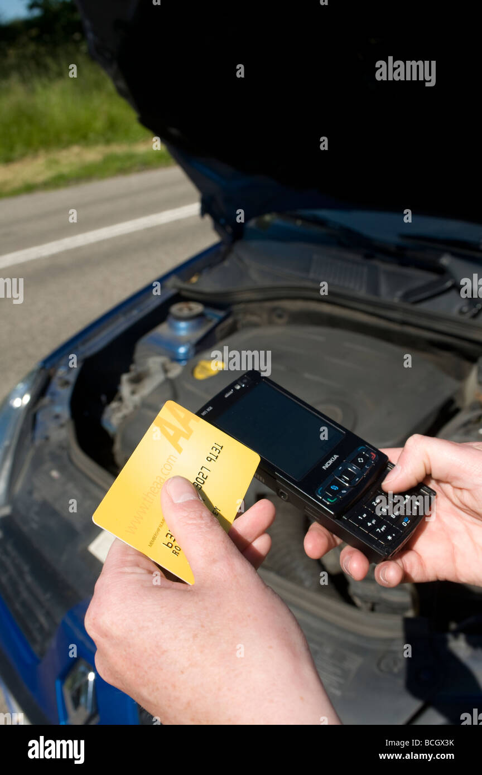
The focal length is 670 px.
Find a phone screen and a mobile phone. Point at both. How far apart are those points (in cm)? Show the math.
Phone screen: at (280, 430), depth ~ 35.3 cm
Mobile phone: at (318, 464), depth ~ 34.9 cm
Difference in the image plane ~ 2.7 cm
Depth difference = 35.3 - 34.9 = 0.4 cm
Straight-line distance = sqrt(difference in the image plane**2 + depth difference**2) = sqrt(2.7**2 + 0.4**2) = 2.7 cm
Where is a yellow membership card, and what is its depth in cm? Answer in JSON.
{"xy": [163, 463], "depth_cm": 30.8}
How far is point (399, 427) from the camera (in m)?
0.469
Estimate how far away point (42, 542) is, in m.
0.470
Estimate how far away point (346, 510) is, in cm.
34.2
